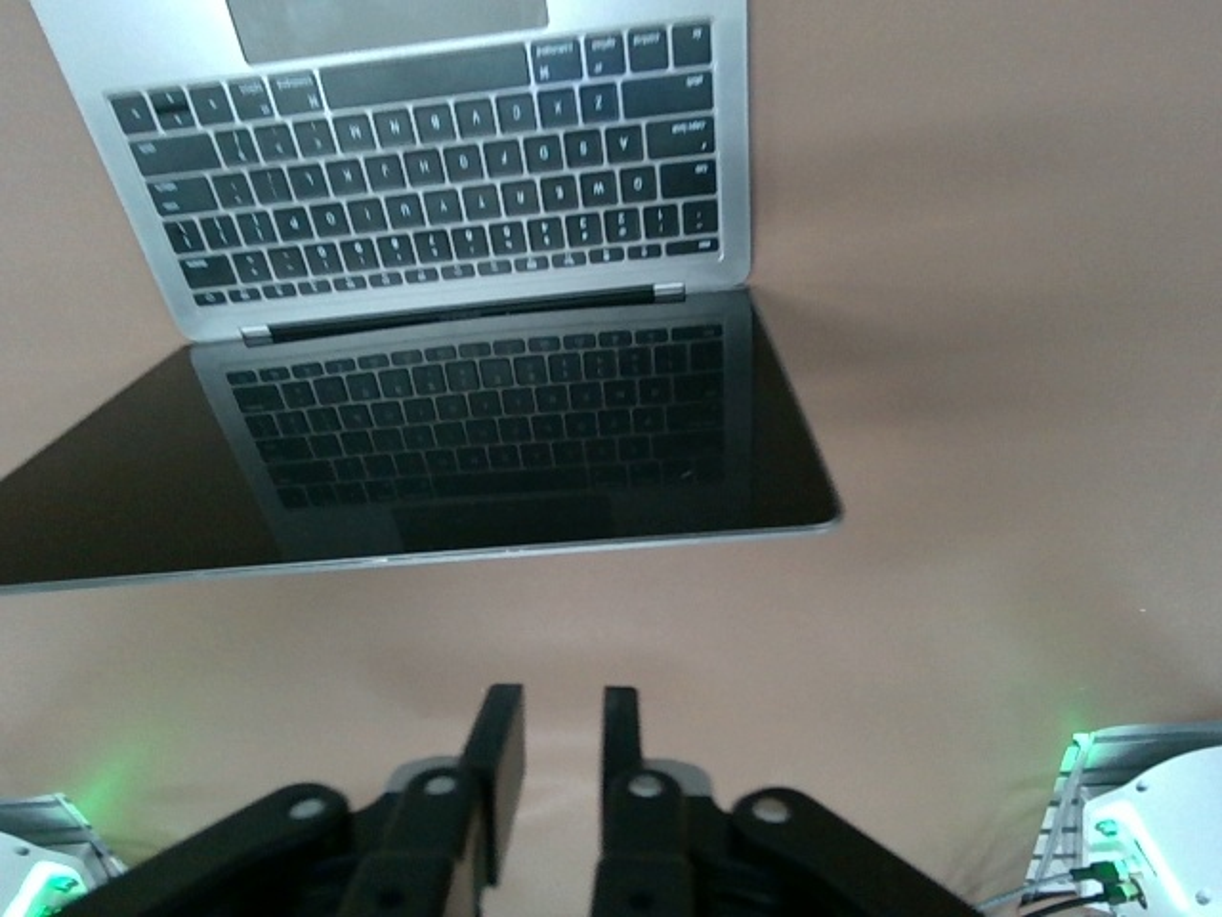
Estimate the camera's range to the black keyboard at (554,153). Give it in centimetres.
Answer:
34.1
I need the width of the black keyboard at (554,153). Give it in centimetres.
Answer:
9.9
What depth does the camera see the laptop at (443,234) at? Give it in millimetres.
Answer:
362
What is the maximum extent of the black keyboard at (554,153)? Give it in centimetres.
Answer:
27.1
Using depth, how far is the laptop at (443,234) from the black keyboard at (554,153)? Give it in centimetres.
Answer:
6.7
